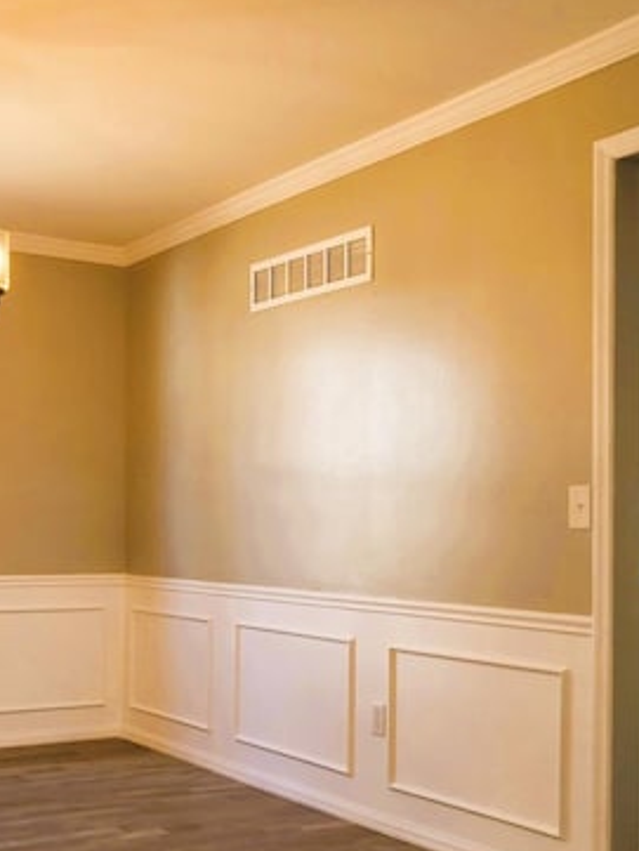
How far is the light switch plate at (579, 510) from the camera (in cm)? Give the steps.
Edges: (579, 484), (579, 530)
Real size ≈ 14.2 cm
Size in the image = 530 − 484 = 46 px
Focal length ≈ 1120 px
Distance from the camera = focal length × real size ÷ size in the image = 1120 × 14.2 ÷ 46 = 345.7 cm
